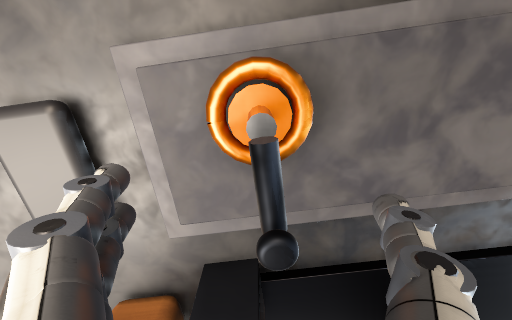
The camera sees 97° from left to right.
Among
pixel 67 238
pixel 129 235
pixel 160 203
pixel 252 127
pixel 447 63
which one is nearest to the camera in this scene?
pixel 67 238

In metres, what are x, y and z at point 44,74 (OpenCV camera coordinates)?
(-0.201, -0.081, 0.217)

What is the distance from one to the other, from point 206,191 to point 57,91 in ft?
0.571

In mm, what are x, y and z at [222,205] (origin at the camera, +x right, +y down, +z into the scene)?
(-35, 47, 237)

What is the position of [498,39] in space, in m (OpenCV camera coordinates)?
(0.200, -0.099, 0.187)

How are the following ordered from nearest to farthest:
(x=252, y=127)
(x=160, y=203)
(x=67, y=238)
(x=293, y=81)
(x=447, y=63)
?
1. (x=67, y=238)
2. (x=252, y=127)
3. (x=293, y=81)
4. (x=447, y=63)
5. (x=160, y=203)

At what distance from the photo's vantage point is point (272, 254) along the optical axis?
102 millimetres

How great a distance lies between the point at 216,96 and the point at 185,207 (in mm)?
127

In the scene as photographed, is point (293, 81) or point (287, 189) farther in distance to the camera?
point (287, 189)

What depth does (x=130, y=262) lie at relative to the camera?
292 millimetres

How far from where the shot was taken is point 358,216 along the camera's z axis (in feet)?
0.821

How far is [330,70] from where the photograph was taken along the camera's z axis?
19.4 cm

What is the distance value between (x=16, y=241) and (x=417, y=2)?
27.2 centimetres

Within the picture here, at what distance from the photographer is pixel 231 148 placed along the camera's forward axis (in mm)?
182

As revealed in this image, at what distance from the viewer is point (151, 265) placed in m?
0.293

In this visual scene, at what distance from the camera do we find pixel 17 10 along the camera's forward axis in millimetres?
199

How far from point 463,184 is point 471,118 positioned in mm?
68

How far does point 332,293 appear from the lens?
0.291 metres

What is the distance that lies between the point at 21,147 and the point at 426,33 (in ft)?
1.219

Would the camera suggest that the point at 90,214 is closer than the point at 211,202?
Yes

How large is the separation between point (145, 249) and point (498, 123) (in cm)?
39.8

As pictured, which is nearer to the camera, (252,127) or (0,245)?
(252,127)

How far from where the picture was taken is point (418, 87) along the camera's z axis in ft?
0.655
